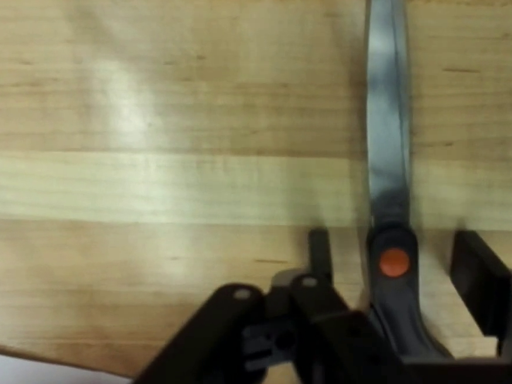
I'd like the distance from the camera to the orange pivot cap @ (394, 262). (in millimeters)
153

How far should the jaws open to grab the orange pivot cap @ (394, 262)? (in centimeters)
1.1

